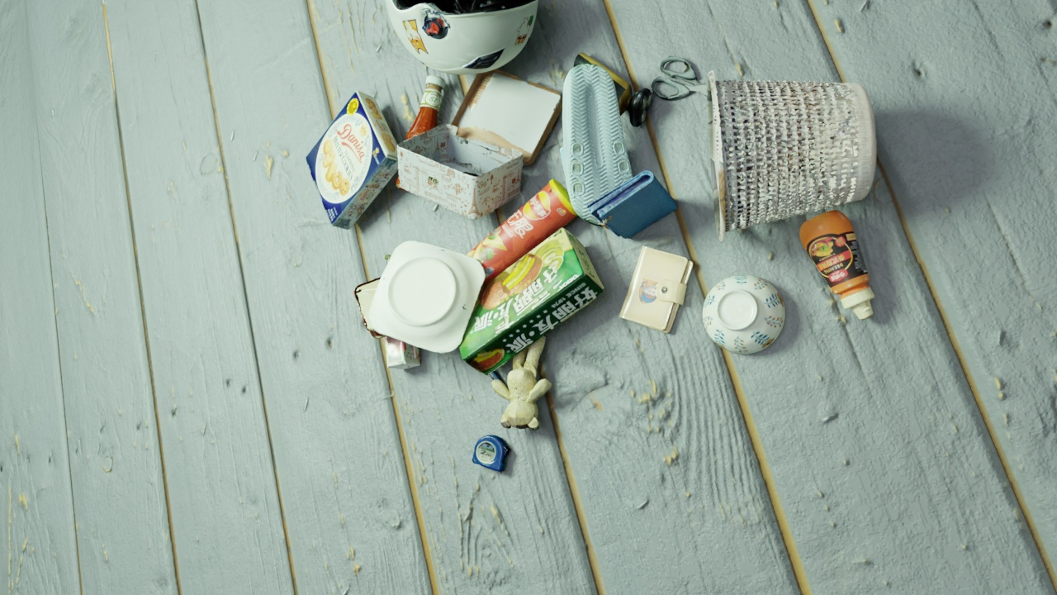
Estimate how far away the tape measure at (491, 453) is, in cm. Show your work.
Opposite edges: (473, 447), (507, 456)
Actual size across the view ≈ 5.6 cm
Size in pixels = √((507 − 473)² + (456 − 447)²) = 35 px
Focal length ≈ 760 px
Distance = focal length × actual size / size in pixels = 760 × 5.6 / 35 = 121.6 cm
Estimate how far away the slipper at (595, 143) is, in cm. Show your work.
Opposite edges: (572, 67), (602, 225)
Actual size across the view ≈ 24.5 cm
Size in pixels = √((602 − 572)² + (225 − 67)²) = 161 px
Distance = focal length × actual size / size in pixels = 760 × 24.5 / 161 = 115.7 cm
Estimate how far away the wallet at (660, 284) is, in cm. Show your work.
Opposite edges: (670, 253), (645, 326)
Actual size across the view ≈ 11.6 cm
Size in pixels = √((670 − 645)² + (326 − 253)²) = 77 px
Distance = focal length × actual size / size in pixels = 760 × 11.6 / 77 = 114.5 cm
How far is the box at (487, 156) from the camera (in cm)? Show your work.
Opposite edges: (509, 75), (442, 207)
Actual size across the view ≈ 24.5 cm
Size in pixels = √((509 − 442)² + (207 − 75)²) = 148 px
Distance = focal length × actual size / size in pixels = 760 × 24.5 / 148 = 125.8 cm
